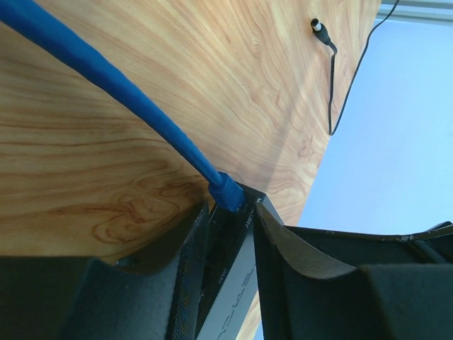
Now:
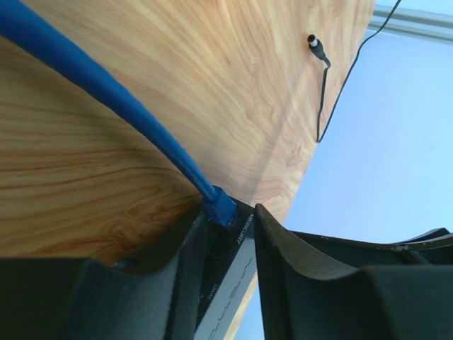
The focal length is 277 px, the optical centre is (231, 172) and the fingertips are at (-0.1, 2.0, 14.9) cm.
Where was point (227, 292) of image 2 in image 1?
[240, 279]
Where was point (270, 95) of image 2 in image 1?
[274, 79]
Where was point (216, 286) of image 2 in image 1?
[226, 270]
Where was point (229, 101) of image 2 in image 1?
[232, 81]
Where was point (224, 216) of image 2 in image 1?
[232, 202]
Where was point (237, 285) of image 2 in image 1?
[250, 272]
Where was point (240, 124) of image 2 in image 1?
[245, 106]
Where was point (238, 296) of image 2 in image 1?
[252, 282]
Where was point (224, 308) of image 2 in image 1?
[238, 295]
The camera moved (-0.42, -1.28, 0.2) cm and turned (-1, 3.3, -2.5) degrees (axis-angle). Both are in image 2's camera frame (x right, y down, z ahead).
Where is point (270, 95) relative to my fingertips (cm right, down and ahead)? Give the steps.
In image 1: (274, 79)
Lens distortion: small
With the camera's turn undone = (274, 79) rotated by (1, -3.3, 2.5) degrees = (262, 76)
Shift in y = 76 - 95 = -19 px
Pixels from centre = 76 - 172 = -96 px
Depth = (focal length * move down - pixels from centre * move ahead) / shift = (277 * (-1.28) - (-96) * 0.2) / (-19) = (-354.56 - (-19.2)) / (-19) = -335.36 / (-19) = 17.7 cm
Right of the camera = (x - centre x) * depth / focal length = (270 - 231) * 17.7 / 277 = 2.5 cm
Down from the camera = (y - centre y) * depth / focal length = (95 - 172) * 17.7 / 277 = -4.9 cm
From the fingertips = (right, down, depth) - fingertips = (2.5, -4.9, 17.7) - (-0.1, 2.0, 14.9) = (2.6, -6.9, 2.8) cm
Between the fingers? no
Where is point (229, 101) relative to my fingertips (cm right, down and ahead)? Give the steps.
In image 1: (232, 81)
Lens distortion: small
With the camera's turn undone = (232, 81) rotated by (1, -3.3, 2.5) degrees = (220, 75)
Shift in y = 75 - 101 = -26 px
Pixels from centre = 75 - 172 = -97 px
Depth = (focal length * move down - pixels from centre * move ahead) / shift = (277 * (-1.28) - (-97) * 0.2) / (-26) = (-354.56 - (-19.4)) / (-26) = -335.16 / (-26) = 12.9 cm
Right of the camera = (x - centre x) * depth / focal length = (229 - 231) * 12.9 / 277 = -0.1 cm
Down from the camera = (y - centre y) * depth / focal length = (101 - 172) * 12.9 / 277 = -3.3 cm
From the fingertips = (right, down, depth) - fingertips = (-0.1, -3.3, 12.9) - (-0.1, 2.0, 14.9) = (0.0, -5.3, -2.0) cm
Between the fingers? no
